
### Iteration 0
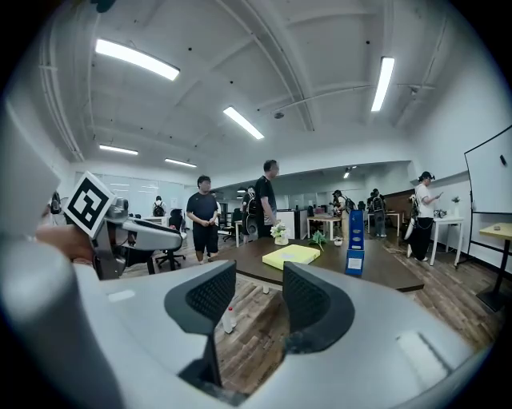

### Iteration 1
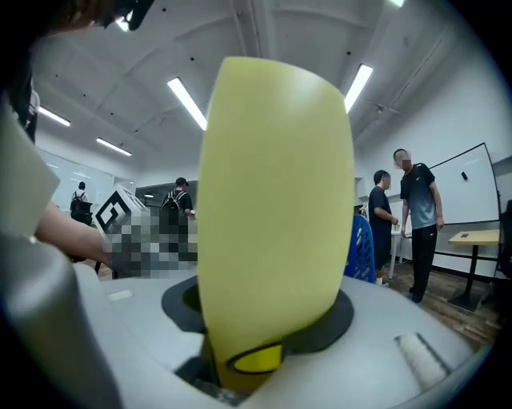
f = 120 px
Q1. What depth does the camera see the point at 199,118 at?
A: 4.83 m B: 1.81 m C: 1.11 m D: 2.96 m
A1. B

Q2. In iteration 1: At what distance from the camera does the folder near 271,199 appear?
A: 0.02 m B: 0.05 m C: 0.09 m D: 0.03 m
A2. B

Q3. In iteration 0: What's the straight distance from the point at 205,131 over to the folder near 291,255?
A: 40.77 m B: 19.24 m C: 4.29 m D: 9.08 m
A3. C

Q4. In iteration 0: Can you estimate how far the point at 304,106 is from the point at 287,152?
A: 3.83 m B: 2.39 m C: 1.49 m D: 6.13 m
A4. C

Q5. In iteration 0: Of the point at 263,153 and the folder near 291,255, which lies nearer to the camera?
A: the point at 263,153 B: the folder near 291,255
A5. B

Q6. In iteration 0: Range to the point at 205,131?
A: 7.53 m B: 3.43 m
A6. B

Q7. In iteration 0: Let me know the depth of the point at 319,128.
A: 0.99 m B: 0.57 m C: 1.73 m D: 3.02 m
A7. D

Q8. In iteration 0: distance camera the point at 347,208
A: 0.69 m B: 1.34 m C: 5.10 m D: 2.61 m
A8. D

